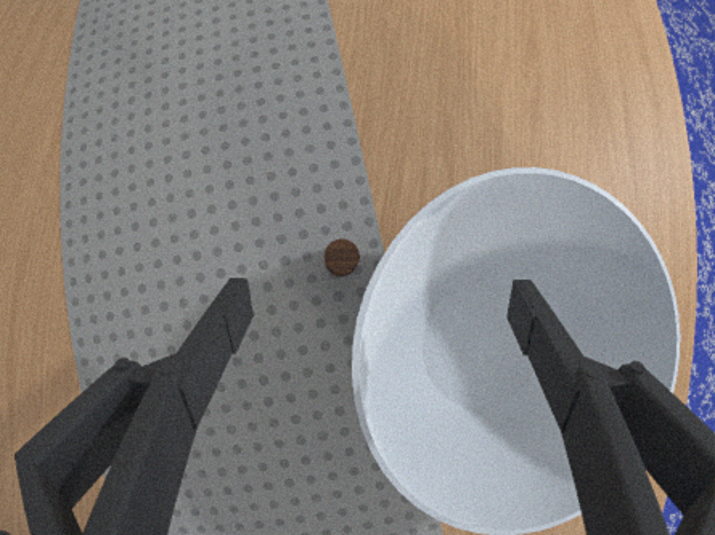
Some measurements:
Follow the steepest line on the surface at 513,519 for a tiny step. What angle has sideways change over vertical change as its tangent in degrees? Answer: 5
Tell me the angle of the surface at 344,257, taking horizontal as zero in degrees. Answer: 0
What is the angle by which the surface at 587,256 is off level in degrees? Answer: 62
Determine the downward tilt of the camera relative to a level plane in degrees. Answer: 83
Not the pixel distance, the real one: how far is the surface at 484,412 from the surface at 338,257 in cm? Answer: 12.6
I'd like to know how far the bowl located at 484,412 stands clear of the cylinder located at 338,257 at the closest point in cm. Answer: 2.5
